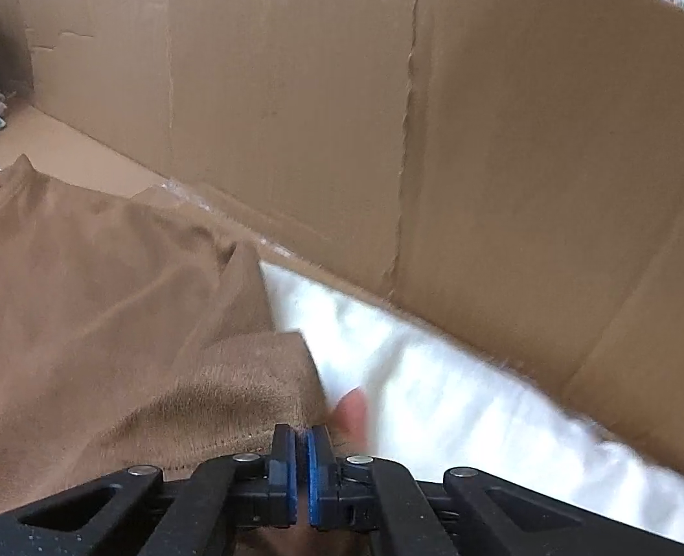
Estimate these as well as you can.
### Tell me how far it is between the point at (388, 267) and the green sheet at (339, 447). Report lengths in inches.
Not in this picture.

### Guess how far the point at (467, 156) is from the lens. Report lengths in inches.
8 inches.

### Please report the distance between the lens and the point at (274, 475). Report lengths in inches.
4 inches.

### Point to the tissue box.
Not in the image.

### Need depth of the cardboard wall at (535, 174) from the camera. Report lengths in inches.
7 inches.

